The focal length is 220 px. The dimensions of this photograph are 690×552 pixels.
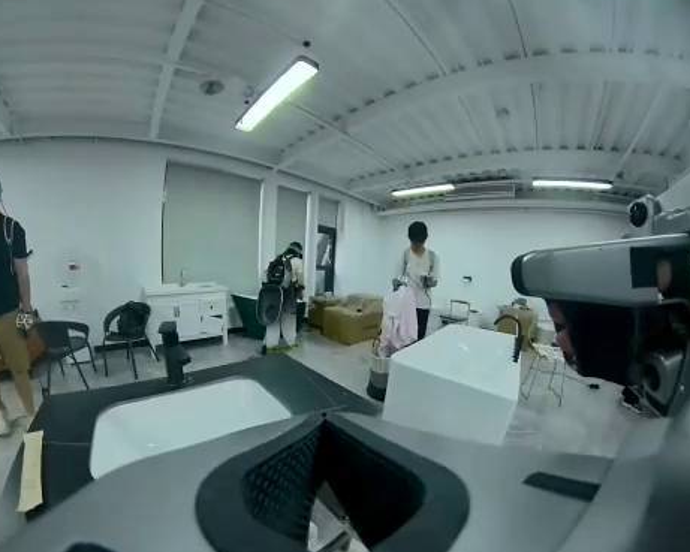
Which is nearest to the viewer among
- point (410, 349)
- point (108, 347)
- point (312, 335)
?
point (410, 349)

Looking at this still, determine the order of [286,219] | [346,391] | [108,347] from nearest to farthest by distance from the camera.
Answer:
[346,391], [108,347], [286,219]

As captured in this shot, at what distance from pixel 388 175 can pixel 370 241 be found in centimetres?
187.2

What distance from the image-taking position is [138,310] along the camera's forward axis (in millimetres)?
1755

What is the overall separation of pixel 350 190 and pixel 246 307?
3145 millimetres

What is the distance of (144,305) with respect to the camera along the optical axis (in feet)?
5.94

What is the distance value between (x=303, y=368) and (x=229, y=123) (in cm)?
307.5

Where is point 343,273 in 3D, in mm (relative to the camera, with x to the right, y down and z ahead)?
(-30, -70, 5043)

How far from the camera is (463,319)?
141.26 inches

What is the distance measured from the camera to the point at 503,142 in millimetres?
2541

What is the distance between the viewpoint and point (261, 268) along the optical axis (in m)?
3.67

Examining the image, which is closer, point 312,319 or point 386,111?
point 386,111

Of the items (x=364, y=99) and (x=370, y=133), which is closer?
(x=364, y=99)

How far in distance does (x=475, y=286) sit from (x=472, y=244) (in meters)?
0.86

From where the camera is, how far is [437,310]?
13.060ft

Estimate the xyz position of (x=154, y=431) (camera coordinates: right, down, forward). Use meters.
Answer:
(-0.463, 0.374, 0.360)

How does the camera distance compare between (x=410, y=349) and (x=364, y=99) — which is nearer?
(x=410, y=349)

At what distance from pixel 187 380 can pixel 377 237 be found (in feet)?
18.51

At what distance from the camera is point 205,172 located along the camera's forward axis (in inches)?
112.52

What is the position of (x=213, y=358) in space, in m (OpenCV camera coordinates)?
(-1.507, 0.926, 2.212)

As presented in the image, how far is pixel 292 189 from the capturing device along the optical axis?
4056 mm

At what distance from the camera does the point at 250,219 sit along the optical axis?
3501 millimetres

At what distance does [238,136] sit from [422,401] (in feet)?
11.86
